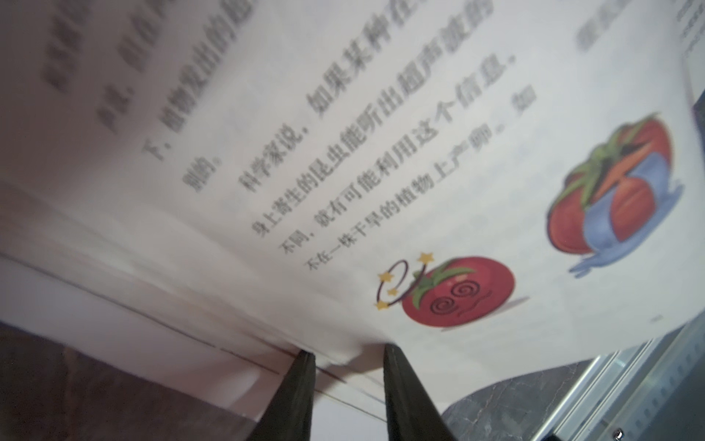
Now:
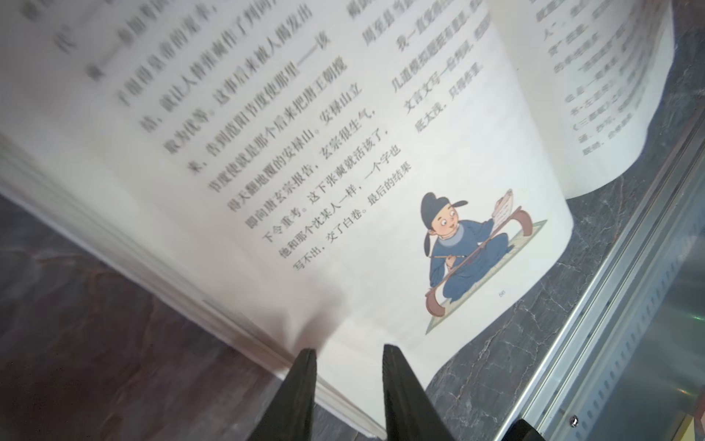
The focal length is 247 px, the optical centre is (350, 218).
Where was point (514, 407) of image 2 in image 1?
[544, 424]
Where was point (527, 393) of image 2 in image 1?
[562, 407]
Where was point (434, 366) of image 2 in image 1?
[444, 397]
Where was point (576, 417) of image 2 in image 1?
[621, 430]
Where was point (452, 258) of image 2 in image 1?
moved
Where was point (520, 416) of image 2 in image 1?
[552, 430]
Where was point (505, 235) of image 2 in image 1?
moved
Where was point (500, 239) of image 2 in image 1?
moved
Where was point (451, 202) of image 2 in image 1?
moved
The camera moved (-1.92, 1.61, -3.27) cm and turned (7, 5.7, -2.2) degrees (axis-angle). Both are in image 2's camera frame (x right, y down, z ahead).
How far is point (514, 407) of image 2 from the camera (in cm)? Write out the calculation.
In image 1: (544, 424)
Lens distortion: small, but non-square pixels can throw off triangulation
Depth by eye ≈ 19.3 cm
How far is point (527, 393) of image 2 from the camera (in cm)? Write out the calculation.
In image 1: (562, 407)
Lens distortion: small, but non-square pixels can throw off triangulation
Depth by eye ≈ 19.8 cm
